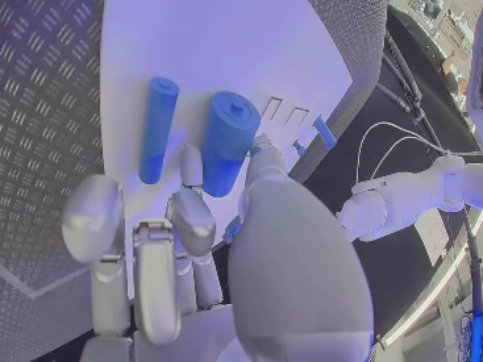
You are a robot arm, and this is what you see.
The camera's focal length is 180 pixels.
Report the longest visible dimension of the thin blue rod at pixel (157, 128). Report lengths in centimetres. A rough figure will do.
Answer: About 5 cm.
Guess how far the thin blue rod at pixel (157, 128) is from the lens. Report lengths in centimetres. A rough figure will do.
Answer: About 8 cm.
